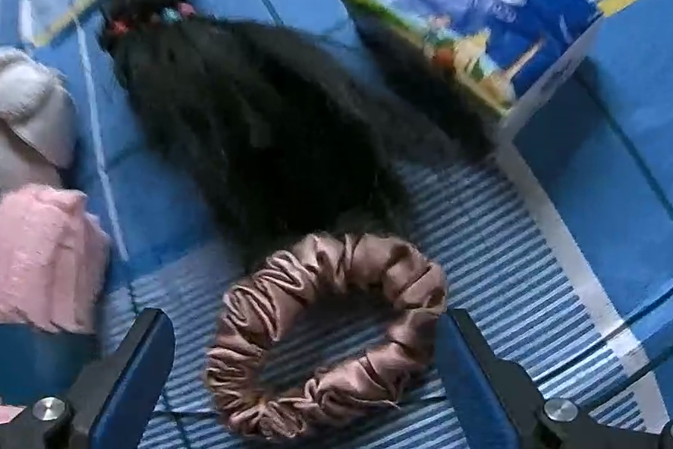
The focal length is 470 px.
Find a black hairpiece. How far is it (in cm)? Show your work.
Pixel: (290, 150)
Opposite edges: (196, 183), (304, 34)
Size in the image = sqrt((304 - 196)^2 + (183 - 34)^2) = 184 px
Actual size ≈ 5.4 cm
Distance from the camera = focal length * actual size / size in the image = 470 * 5.4 / 184 = 13.8 cm
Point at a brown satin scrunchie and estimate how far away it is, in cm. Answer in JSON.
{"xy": [268, 301], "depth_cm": 12.4}
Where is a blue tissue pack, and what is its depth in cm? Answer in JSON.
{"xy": [492, 23], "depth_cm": 11.9}
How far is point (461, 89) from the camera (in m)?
0.12
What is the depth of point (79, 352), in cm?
14.8
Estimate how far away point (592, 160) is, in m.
0.12
